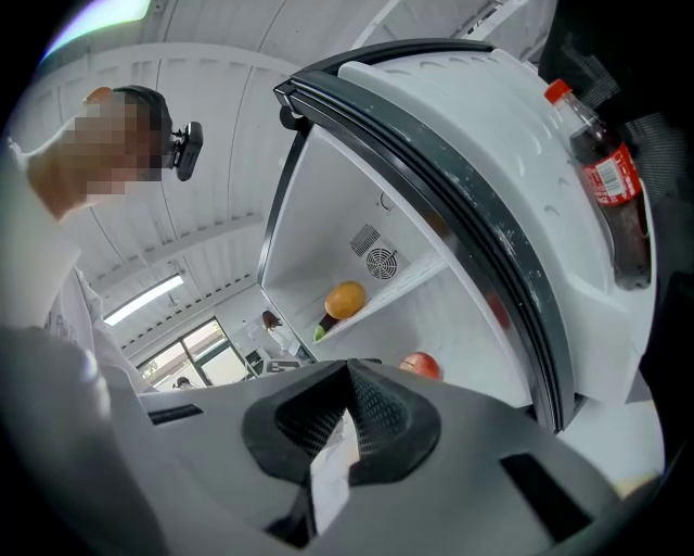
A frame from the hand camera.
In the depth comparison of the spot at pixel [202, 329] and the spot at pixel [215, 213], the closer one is the spot at pixel [215, 213].
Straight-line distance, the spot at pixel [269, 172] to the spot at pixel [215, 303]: 8.7 meters.
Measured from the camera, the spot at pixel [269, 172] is 6.0 meters away.
